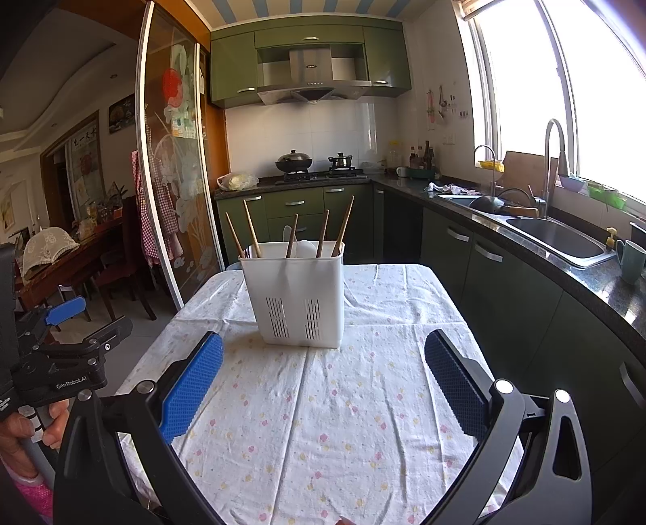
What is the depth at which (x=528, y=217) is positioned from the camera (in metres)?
0.678

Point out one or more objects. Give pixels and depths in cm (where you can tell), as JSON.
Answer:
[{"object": "tabletop", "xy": [363, 404], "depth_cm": 28.3}, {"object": "sliding door", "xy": [169, 181], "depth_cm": 118.9}, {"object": "sink", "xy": [553, 238]}, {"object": "stove", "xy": [318, 173]}, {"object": "utensil holder", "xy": [296, 292], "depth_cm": 34.3}]

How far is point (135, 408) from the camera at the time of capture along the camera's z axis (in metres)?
0.052

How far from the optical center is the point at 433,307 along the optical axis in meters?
0.455

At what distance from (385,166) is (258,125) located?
4.395 feet

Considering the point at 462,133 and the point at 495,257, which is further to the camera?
the point at 462,133

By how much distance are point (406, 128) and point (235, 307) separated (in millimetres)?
2336

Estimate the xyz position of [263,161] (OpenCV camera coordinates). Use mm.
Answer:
(-568, -1043, 2268)

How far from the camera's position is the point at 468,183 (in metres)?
1.384

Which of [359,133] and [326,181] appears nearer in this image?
[326,181]

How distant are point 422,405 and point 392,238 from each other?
1449 millimetres

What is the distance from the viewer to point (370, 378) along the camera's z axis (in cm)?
32.1

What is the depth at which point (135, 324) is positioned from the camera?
160.1 cm

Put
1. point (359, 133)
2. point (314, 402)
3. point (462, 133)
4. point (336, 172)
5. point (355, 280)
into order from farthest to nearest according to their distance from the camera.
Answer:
point (359, 133) → point (336, 172) → point (462, 133) → point (355, 280) → point (314, 402)

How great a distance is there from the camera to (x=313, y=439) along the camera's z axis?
0.791 feet

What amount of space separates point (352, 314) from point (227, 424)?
11.38 inches

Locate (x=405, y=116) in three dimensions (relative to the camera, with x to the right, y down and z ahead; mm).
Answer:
(820, -1464, 2018)

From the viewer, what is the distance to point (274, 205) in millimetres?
1936
